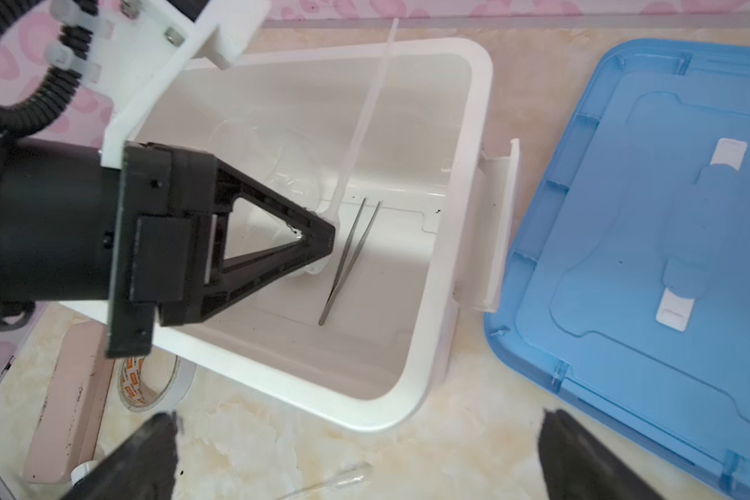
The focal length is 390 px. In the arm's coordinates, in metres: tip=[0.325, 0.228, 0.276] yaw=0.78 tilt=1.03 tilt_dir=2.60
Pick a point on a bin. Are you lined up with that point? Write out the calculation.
Bin: at (405, 395)
Where the gripper would land, going straight down: (479, 441)
Error right in the image ~ -0.011 m
Error up in the image ~ 0.017 m
Image right, in the arm's axes = (cos(yaw), sin(yaw)) = (cos(0.78), sin(0.78)) = (0.711, 0.703)
Image up, in the arm's axes = (-sin(yaw), cos(yaw)) = (-0.703, 0.711)
Move = error right * image right + error up * image up = -0.011 * (0.711, 0.703) + 0.017 * (-0.703, 0.711) = (-0.020, 0.004) m
Goal = tip + move = (0.325, 0.228) + (-0.020, 0.004) = (0.305, 0.232) m
Length of the move = sqrt((-0.020)**2 + 0.004**2) = 0.02040 m
Lined up (within 0.02 m)? 0.02040 >= 0.02, so no
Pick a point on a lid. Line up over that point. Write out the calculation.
Lid: at (704, 285)
Where the gripper would land, going straight down: (479, 441)
Error right in the image ~ 0.183 m
Error up in the image ~ 0.095 m
Image right, in the arm's axes = (cos(yaw), sin(yaw)) = (cos(0.78), sin(0.78)) = (0.711, 0.703)
Image up, in the arm's axes = (-sin(yaw), cos(yaw)) = (-0.703, 0.711)
Move = error right * image right + error up * image up = 0.183 * (0.711, 0.703) + 0.095 * (-0.703, 0.711) = (0.063, 0.196) m
Goal = tip + move = (0.325, 0.228) + (0.063, 0.196) = (0.388, 0.424) m
Length of the move = sqrt(0.063**2 + 0.196**2) = 0.206 m
Lined up before moving (within 0.02 m)? 0.206 >= 0.02, so no
